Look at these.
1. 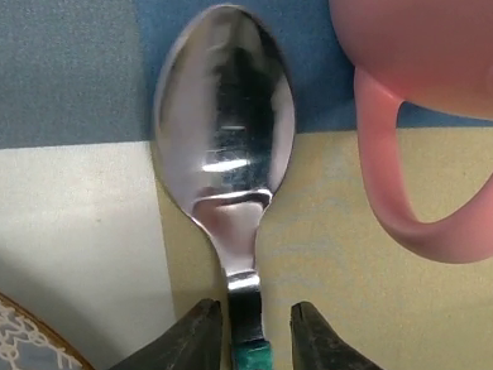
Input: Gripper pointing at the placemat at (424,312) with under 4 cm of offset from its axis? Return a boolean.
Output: false
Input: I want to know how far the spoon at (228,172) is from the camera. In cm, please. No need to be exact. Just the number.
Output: 14
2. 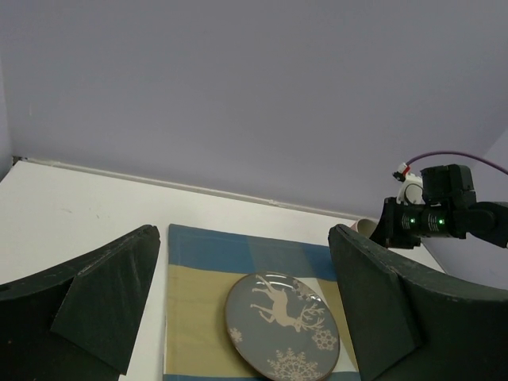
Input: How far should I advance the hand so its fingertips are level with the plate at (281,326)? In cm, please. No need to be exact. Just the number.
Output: 8
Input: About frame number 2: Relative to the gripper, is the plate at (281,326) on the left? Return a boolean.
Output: false
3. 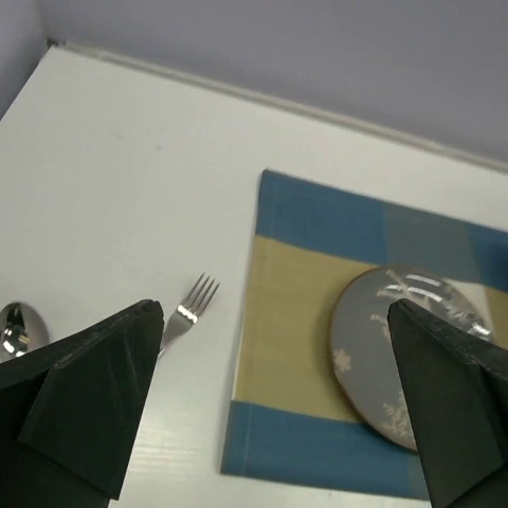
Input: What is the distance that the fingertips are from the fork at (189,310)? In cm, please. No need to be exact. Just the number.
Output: 30
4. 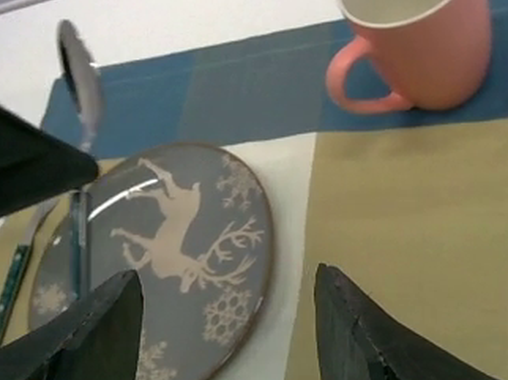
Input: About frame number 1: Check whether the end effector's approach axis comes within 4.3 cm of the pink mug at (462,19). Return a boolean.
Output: false
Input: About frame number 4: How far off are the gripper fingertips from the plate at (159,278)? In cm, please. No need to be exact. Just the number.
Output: 32
